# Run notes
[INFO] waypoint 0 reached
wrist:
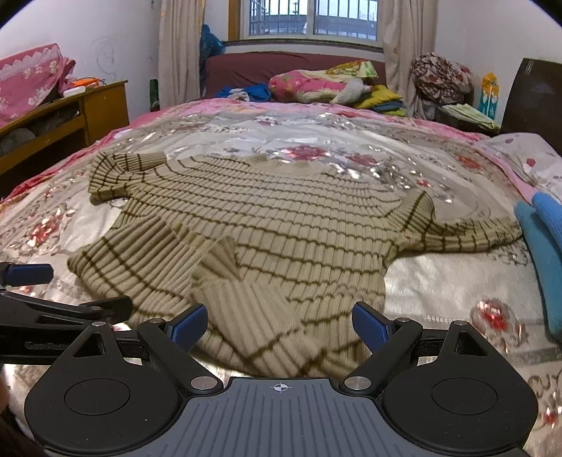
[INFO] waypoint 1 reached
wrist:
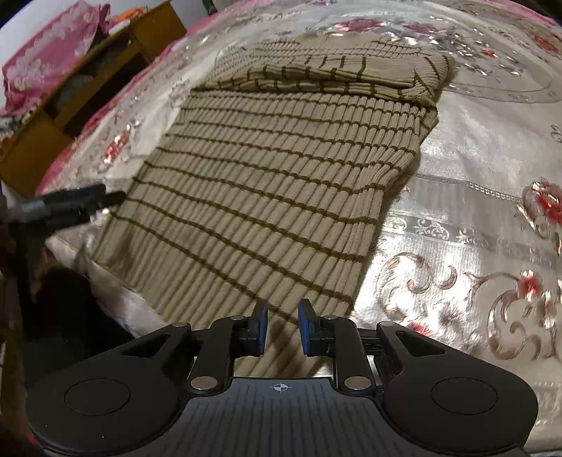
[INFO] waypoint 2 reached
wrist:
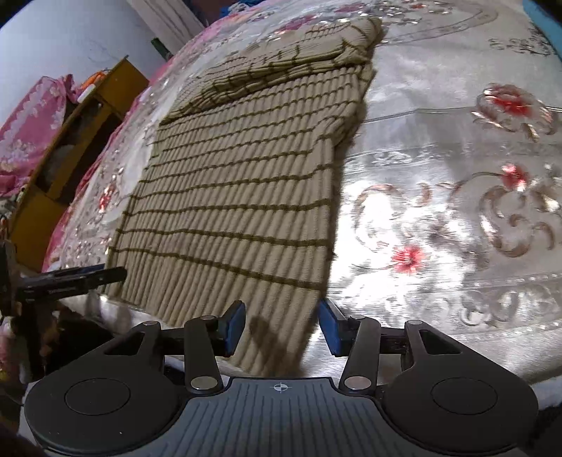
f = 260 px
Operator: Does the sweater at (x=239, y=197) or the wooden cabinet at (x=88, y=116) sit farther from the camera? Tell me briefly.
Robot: The farther one is the wooden cabinet.
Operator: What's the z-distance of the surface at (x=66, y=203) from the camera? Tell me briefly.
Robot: 97.0 centimeters or so.
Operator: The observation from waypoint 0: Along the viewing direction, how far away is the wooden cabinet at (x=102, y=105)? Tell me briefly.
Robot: Looks like 106.7 centimeters.
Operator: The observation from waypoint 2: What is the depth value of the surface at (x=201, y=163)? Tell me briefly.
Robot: Maybe 29.5 centimeters.
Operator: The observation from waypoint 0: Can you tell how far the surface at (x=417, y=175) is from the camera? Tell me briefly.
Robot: I'd estimate 51.3 centimeters.
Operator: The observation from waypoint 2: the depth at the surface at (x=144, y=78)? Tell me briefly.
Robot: It's about 127.1 centimeters away.
